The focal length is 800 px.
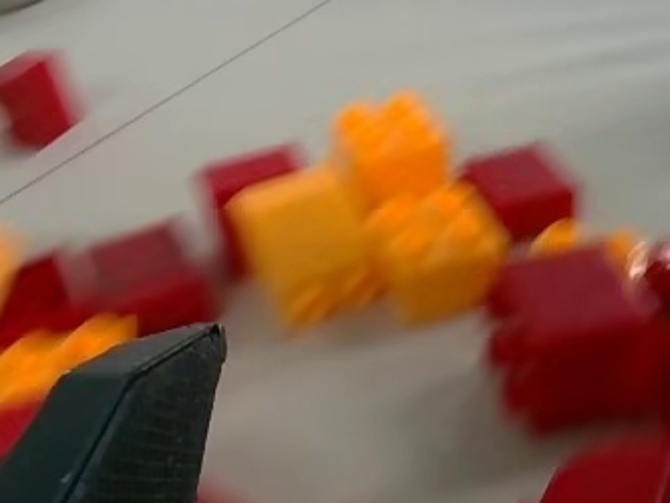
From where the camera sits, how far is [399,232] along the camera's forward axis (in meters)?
0.21

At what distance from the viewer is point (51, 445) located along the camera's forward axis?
0.07 metres

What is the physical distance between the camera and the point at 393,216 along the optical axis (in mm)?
219

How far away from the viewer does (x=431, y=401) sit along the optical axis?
0.19m

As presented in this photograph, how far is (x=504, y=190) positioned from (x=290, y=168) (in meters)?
0.06

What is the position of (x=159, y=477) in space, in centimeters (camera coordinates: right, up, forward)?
(-1.7, -2.3, 8.1)

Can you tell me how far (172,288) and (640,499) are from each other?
13.1cm

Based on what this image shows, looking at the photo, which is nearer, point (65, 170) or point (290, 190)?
point (290, 190)

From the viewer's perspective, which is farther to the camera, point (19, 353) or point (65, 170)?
point (65, 170)

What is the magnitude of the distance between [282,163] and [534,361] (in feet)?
0.37

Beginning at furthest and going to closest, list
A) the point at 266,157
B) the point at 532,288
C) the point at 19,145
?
the point at 19,145
the point at 266,157
the point at 532,288

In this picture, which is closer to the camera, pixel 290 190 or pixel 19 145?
pixel 290 190

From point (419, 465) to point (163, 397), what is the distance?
3.97 inches

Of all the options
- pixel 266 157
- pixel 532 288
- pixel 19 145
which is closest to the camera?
pixel 532 288

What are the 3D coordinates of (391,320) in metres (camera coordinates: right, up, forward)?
(0.016, -0.019, 0.218)

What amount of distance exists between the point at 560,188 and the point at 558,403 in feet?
0.28

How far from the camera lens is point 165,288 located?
212 millimetres

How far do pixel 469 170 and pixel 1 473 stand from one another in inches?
7.59

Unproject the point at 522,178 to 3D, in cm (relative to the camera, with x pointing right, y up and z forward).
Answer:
(5.7, 2.2, 23.8)

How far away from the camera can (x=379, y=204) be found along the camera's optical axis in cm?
23.4

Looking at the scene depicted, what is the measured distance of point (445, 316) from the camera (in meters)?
0.21

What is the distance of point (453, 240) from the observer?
21.1 cm

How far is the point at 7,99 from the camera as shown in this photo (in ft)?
1.15
